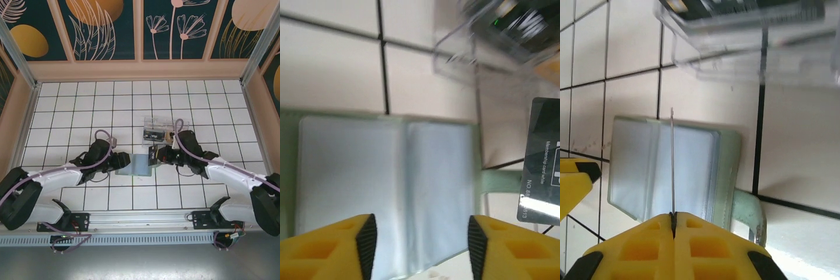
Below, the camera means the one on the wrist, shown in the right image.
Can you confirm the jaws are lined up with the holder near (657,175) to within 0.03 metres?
No.
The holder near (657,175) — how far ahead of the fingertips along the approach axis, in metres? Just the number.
0.107
